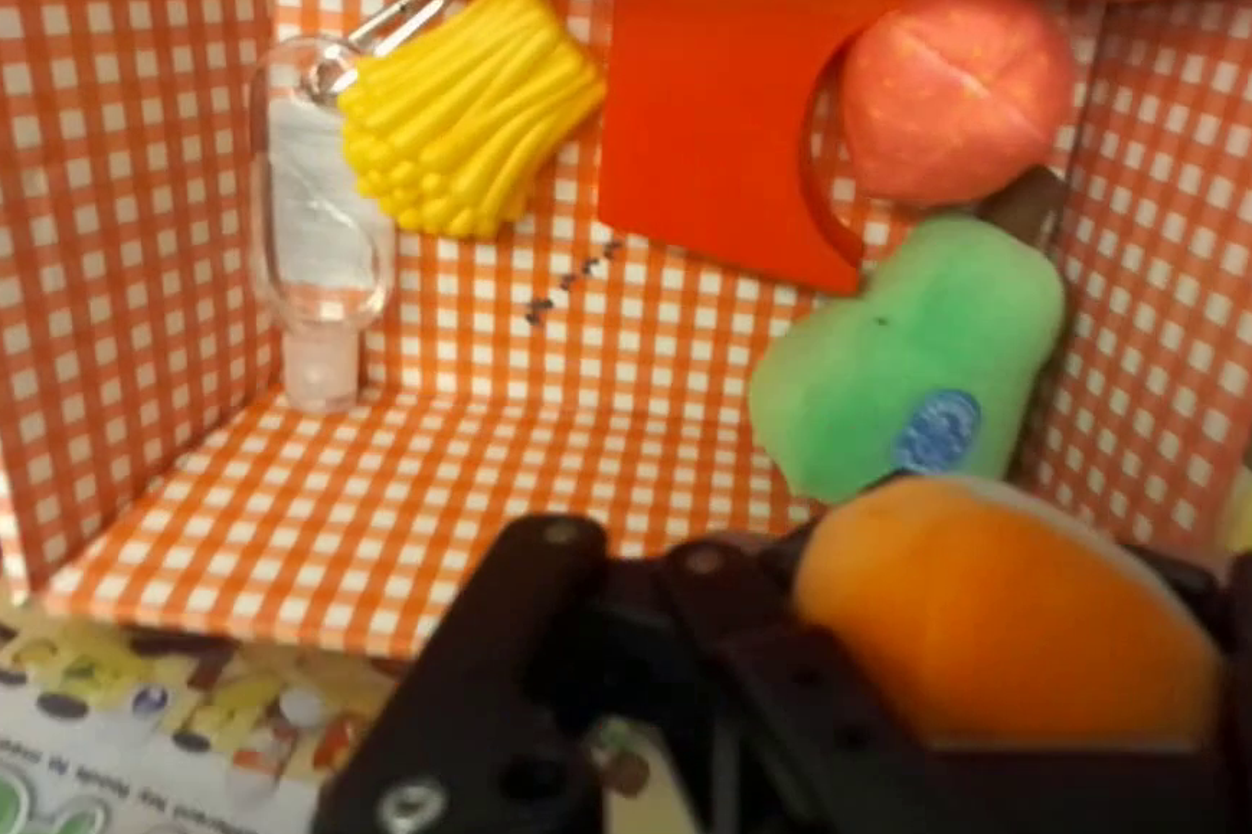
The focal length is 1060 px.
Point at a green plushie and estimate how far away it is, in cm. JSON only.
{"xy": [925, 357], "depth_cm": 24.1}
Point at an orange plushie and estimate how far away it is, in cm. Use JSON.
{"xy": [1012, 617], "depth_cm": 11.3}
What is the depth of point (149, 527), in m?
0.263
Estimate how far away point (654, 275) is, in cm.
29.8
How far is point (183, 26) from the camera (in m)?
0.247
